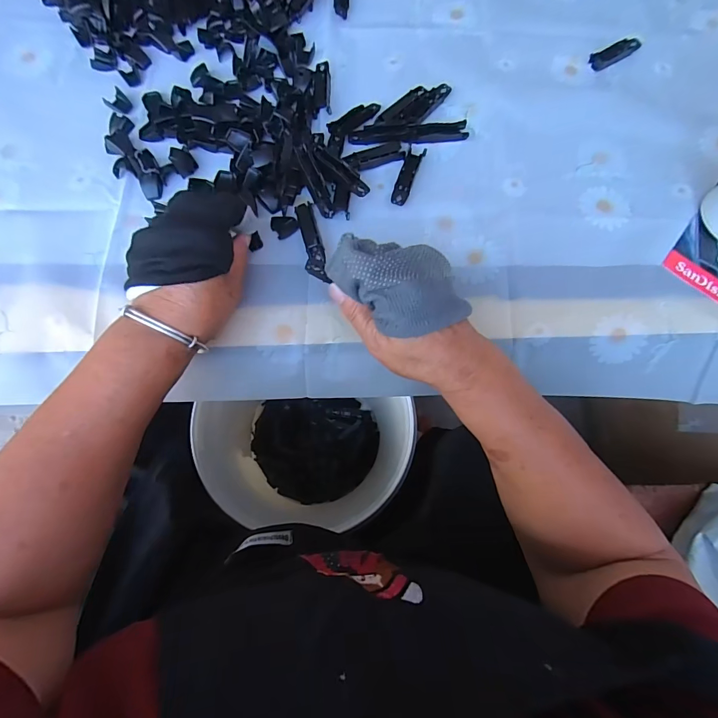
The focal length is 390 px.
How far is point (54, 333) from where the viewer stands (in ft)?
1.066

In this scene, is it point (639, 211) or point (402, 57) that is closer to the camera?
point (639, 211)

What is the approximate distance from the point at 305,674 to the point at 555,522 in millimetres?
196

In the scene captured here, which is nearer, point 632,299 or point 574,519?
point 574,519

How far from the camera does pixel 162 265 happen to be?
267 millimetres

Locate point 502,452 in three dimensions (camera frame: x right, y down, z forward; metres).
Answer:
(0.106, 0.069, 0.285)

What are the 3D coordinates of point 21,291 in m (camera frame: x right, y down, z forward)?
(-0.293, -0.059, 0.335)

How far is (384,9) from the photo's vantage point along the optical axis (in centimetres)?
42.9

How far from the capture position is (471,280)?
34.9 cm

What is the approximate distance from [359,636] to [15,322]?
0.366m

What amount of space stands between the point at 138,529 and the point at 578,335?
0.450m

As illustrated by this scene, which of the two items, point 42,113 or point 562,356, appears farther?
point 42,113

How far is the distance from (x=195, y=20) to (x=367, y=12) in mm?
186

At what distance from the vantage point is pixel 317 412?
79.4cm

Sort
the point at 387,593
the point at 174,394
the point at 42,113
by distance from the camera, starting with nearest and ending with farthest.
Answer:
1. the point at 387,593
2. the point at 174,394
3. the point at 42,113

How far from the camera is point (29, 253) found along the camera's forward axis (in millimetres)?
348

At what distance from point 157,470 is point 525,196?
0.492 metres

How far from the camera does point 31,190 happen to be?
366mm

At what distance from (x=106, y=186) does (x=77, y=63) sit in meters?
0.159

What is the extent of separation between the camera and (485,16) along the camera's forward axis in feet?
1.410

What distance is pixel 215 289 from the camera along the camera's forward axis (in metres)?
0.283

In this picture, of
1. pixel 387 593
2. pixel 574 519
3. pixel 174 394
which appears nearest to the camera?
pixel 387 593

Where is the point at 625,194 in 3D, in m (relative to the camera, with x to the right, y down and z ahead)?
(0.256, -0.158, 0.371)
